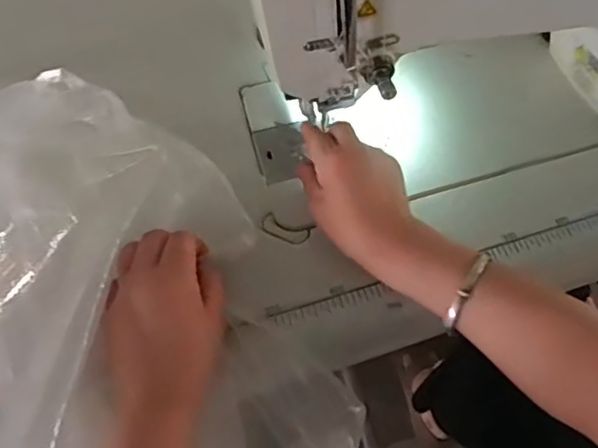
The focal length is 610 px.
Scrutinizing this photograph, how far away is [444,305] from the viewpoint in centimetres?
43.7

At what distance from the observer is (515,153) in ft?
1.964

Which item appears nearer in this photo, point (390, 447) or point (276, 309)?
point (276, 309)

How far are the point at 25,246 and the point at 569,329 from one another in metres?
0.366

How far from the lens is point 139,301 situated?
0.440m

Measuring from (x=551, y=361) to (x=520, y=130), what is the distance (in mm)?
283

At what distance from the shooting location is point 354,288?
49.1cm

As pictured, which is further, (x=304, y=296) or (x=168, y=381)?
(x=304, y=296)

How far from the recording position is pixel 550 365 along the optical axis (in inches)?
15.53

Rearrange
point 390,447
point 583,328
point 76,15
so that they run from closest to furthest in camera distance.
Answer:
point 583,328, point 76,15, point 390,447

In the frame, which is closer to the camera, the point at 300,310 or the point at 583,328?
the point at 583,328

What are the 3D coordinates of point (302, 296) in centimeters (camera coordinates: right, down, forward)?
(0.5, 5.5, 49.1)

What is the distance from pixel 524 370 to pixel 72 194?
1.168ft

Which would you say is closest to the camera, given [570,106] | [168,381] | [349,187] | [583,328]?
[583,328]

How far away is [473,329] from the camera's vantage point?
426mm

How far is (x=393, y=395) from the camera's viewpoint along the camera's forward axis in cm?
104.7

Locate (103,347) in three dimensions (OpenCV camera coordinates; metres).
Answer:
(-0.131, 0.083, 0.465)

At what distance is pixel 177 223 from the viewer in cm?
51.2

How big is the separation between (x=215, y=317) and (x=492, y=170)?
32.1 cm

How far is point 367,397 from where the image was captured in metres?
1.062

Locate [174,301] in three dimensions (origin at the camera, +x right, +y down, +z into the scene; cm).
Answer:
(-8.2, 5.1, 44.5)

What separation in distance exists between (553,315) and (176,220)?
11.71 inches

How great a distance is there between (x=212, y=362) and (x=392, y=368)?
0.657 meters
